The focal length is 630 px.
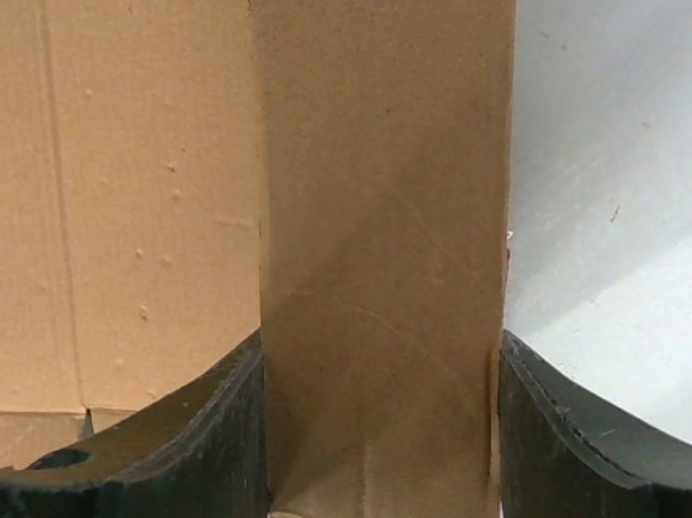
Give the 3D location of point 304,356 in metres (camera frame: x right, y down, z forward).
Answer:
(-0.008, 0.020, 0.134)

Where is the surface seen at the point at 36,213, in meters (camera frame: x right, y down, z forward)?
(-0.116, -0.017, 0.247)

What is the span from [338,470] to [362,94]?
79 millimetres

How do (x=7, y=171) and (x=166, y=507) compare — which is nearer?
(x=166, y=507)

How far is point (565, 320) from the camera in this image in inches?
9.96

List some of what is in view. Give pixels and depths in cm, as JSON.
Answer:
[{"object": "paper box", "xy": [383, 200], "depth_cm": 12.9}]

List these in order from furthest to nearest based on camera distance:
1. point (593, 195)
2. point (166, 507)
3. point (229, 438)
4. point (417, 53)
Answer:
point (593, 195) > point (417, 53) > point (229, 438) > point (166, 507)

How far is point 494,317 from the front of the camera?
0.131 meters

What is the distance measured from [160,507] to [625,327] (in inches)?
8.99

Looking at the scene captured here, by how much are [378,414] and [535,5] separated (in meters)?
0.163

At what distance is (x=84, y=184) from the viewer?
0.242 meters

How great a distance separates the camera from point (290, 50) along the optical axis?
12.6cm

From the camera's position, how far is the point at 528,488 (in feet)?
0.314

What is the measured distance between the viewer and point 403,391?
0.133 metres

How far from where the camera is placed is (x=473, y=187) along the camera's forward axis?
5.02 inches

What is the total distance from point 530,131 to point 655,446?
0.175 m

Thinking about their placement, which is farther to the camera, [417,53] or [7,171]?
[7,171]

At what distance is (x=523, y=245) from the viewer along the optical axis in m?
0.245
